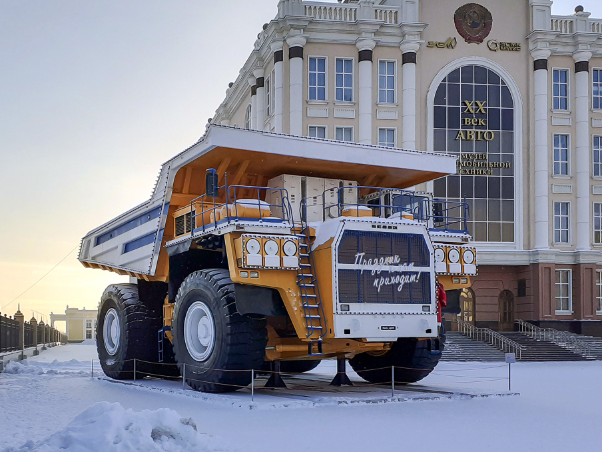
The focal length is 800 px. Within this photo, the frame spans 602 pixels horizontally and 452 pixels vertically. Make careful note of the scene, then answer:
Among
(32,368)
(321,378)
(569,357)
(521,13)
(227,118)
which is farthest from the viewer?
(227,118)

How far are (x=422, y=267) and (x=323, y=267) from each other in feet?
6.59

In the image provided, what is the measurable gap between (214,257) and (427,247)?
4.61m

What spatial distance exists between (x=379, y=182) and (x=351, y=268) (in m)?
4.22

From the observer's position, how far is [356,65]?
4381cm

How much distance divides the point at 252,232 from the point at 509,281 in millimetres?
33706

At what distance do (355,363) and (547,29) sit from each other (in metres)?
32.5

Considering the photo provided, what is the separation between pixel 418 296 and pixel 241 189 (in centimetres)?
437

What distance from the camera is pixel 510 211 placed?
44928 mm

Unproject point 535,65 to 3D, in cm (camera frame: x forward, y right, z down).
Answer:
(4514, 1314, -903)

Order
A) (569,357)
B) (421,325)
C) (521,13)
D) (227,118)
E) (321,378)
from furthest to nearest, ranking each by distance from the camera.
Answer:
(227,118)
(521,13)
(569,357)
(321,378)
(421,325)

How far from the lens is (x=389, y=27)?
4361cm

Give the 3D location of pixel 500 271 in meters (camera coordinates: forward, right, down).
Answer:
(45.24, 11.20, 2.56)

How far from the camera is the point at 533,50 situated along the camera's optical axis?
148ft

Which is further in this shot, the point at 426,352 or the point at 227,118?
the point at 227,118

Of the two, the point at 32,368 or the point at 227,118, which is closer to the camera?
the point at 32,368

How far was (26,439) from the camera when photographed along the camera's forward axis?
9899mm

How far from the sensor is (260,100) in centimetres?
4692

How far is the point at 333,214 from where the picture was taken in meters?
17.1

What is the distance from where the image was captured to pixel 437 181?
1703 inches

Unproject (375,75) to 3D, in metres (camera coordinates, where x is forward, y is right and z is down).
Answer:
(43.98, 4.06, -8.26)

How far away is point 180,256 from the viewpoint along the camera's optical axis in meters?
17.7

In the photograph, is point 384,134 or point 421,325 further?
point 384,134
